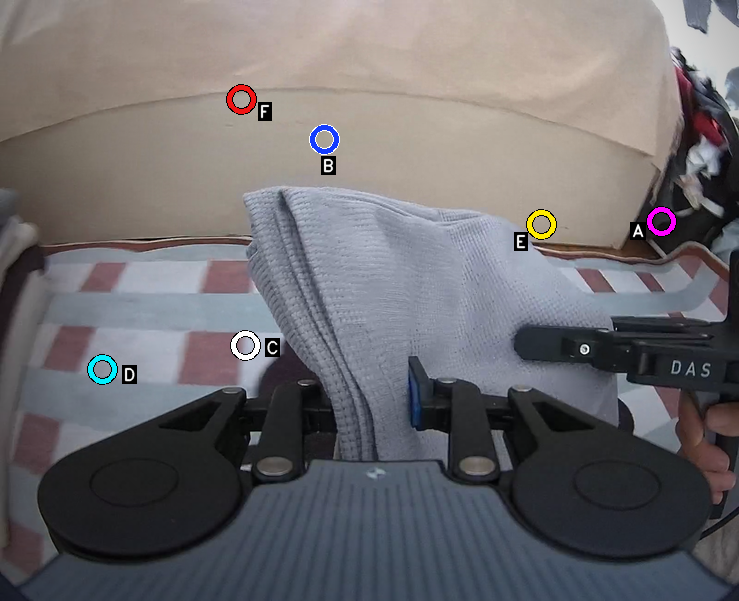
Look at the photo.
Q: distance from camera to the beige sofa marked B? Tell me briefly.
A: Maybe 41.4 cm.
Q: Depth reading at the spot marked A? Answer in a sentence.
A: I'd say 59.2 cm.
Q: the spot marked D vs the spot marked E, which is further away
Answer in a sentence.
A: The spot marked E is farther.
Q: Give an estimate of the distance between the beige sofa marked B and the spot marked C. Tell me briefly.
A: Estimated: 27.6 cm.
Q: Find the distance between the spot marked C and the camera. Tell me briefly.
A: Estimated at 35.3 cm.
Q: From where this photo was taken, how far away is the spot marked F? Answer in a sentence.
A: I'd estimate 35.6 cm.
